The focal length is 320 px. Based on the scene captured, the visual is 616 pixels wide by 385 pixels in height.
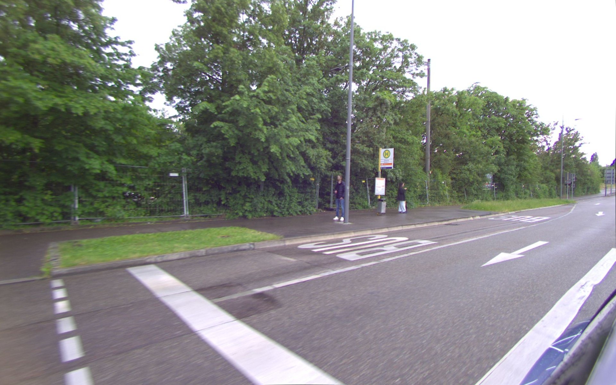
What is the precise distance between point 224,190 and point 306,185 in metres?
4.92

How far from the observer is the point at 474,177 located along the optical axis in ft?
92.5

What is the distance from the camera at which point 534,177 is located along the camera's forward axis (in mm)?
43454

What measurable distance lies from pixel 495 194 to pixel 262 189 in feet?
97.3

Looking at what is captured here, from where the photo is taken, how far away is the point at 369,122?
1764 cm

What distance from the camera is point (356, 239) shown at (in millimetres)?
9687

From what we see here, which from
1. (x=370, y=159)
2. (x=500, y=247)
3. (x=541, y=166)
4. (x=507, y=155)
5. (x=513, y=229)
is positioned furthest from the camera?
(x=541, y=166)

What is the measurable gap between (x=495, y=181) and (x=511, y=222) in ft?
77.2

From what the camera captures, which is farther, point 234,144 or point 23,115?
point 234,144

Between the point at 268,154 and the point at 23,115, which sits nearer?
the point at 23,115

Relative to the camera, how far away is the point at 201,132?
43.0ft

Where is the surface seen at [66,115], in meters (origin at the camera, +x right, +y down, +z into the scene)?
(-6.43, -1.91, 8.64)

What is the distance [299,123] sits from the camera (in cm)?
1354

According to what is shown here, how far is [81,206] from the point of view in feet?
33.3

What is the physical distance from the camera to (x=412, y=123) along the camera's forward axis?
81.8ft

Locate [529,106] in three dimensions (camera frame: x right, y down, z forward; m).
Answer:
(26.33, -9.25, 37.19)

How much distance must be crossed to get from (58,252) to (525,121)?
4326 cm

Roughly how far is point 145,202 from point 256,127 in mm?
5204

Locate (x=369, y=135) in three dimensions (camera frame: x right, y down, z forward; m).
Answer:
(4.22, -3.26, 20.43)

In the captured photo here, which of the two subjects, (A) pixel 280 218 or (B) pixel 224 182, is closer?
(B) pixel 224 182

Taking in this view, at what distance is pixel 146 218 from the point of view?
453 inches

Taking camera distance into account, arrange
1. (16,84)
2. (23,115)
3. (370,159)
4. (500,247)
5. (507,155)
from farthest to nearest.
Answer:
(507,155) → (370,159) → (23,115) → (500,247) → (16,84)

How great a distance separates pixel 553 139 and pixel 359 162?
5796 cm
